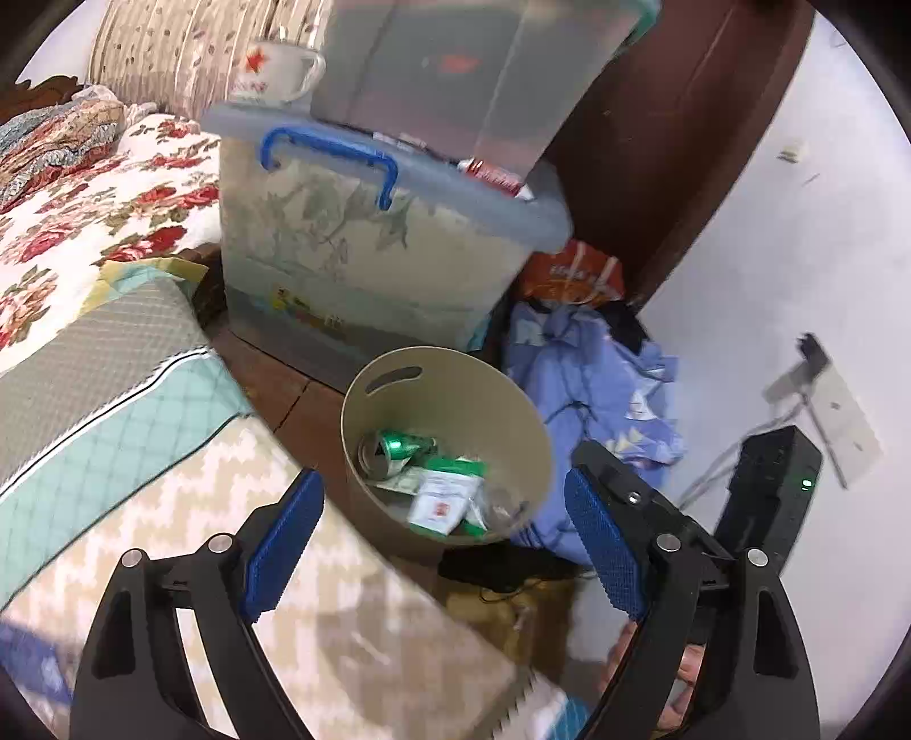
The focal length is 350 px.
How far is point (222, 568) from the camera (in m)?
0.05
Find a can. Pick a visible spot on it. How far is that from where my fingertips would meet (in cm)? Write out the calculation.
Where the fingertips would meet: at (445, 473), depth ≈ 13.1 cm
Can: at (384, 451), depth ≈ 39.6 cm
Ahead = object depth - fingertip depth = 39.6 - 13.1 = 26.5 cm
Right of the fingertips ≈ -7.1 cm
Down from the fingertips ≈ 4.4 cm
Total distance = √(ahead² + right² + down²) = √(26.5² + (-7.1)² + 4.4²) = 27.8 cm
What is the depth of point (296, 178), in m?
0.30
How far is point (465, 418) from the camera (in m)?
0.43
